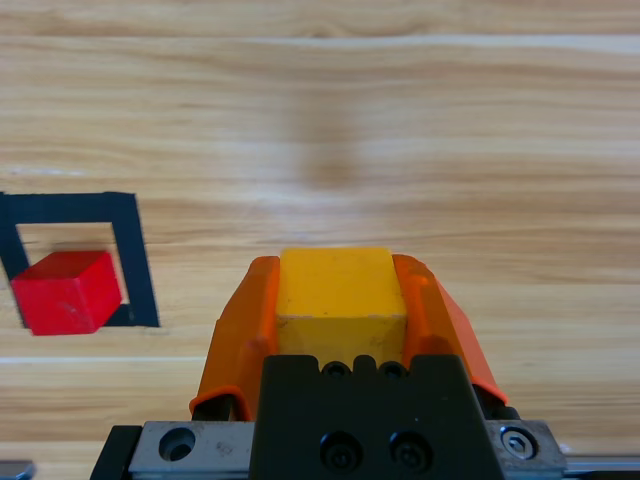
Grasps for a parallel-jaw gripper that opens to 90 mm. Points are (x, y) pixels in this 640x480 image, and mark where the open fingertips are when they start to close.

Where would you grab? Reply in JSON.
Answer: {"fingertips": [[25, 241], [137, 293]]}

